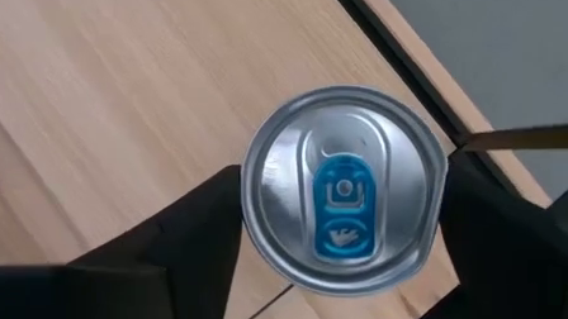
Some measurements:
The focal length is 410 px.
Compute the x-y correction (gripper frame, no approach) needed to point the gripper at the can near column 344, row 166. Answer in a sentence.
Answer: To center the can near column 344, row 166 on the tool axis, the gripper moves 0.1 cm to the left and 0.8 cm up.
